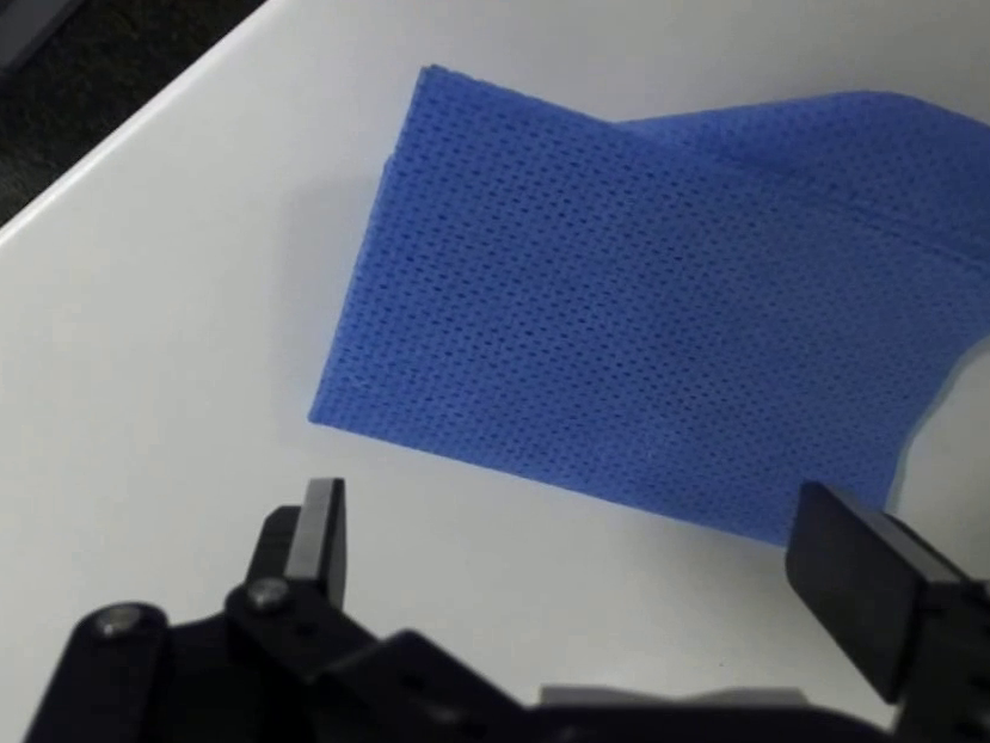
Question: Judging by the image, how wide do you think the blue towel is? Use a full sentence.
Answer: The width across the blue towel works out to 0.125 m.

